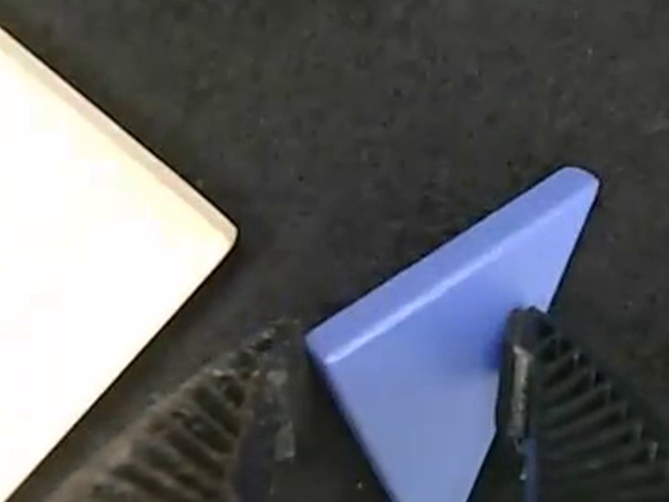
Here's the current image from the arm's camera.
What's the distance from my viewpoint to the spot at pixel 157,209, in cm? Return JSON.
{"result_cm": 12.0}
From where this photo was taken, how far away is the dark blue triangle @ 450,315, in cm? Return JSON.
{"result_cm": 12.2}
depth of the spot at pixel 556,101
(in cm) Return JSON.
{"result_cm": 12.1}
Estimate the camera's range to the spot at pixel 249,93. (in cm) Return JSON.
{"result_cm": 11.7}
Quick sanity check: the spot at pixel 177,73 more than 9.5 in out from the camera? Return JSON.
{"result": false}
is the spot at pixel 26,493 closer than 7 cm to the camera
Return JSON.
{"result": false}
